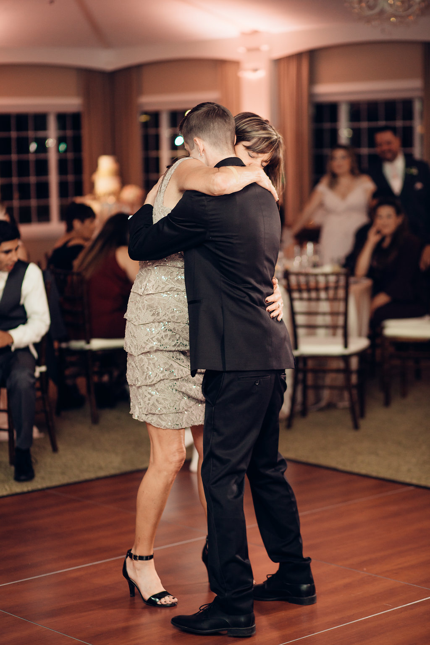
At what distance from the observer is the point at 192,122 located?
7.55ft

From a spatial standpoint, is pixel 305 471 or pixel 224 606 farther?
pixel 305 471

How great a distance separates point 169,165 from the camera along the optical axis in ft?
8.25

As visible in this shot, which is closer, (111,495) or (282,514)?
(282,514)

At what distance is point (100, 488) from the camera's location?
3.93 m

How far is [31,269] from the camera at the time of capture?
4305 millimetres

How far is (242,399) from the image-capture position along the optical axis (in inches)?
91.0

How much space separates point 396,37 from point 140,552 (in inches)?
337

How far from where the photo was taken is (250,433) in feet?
7.68

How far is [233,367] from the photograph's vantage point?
228 centimetres

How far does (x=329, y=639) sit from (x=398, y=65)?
917 centimetres

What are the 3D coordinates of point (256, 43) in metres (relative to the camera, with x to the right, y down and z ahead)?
(0.53, -3.50, 10.40)

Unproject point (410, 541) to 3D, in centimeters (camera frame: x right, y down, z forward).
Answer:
(75, 84, 315)

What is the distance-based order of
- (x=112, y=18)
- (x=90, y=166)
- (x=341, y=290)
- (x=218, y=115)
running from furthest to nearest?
(x=90, y=166) → (x=112, y=18) → (x=341, y=290) → (x=218, y=115)

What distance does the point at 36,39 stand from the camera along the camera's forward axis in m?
11.1

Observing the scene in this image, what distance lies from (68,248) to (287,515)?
3945 millimetres

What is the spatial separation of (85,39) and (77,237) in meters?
6.09

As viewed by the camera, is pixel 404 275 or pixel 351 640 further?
pixel 404 275

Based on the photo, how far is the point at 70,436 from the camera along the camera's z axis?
16.3ft

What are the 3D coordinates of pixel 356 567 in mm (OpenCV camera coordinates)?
(497, 860, 2902)

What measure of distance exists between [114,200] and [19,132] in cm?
239

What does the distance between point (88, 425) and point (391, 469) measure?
6.56 ft

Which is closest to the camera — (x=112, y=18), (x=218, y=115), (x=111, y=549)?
(x=218, y=115)
